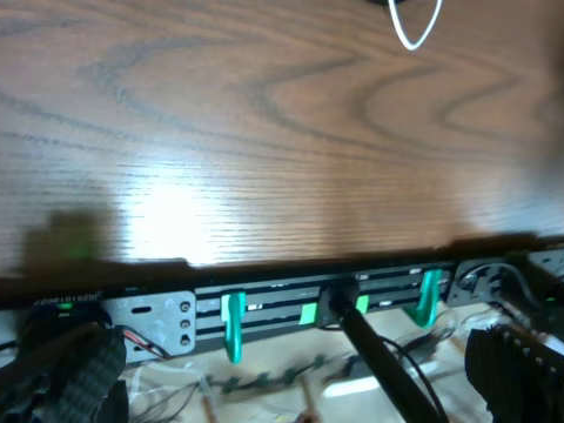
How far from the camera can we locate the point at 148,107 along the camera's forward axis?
288mm

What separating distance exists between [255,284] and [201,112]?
0.536ft

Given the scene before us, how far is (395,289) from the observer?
430 mm

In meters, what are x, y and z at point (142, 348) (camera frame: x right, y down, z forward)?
(-0.117, 0.116, 0.326)

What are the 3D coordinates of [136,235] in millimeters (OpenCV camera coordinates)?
(-121, 20, 325)

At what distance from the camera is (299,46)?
0.305 meters

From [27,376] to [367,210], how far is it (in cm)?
35.3

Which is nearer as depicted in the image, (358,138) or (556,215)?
(358,138)

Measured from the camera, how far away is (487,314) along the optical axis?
0.512m

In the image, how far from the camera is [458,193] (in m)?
0.428

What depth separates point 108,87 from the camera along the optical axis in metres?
0.274

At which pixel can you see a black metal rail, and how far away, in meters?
(272, 307), 0.379 meters

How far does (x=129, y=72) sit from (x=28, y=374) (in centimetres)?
24.8

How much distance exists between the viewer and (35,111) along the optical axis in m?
0.266

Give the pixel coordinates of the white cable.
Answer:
[411, 46]

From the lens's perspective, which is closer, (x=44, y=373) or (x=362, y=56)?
(x=44, y=373)

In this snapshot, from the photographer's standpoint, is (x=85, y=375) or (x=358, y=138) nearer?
(x=85, y=375)

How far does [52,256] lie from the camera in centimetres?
30.9

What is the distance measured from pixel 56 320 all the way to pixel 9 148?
0.428ft
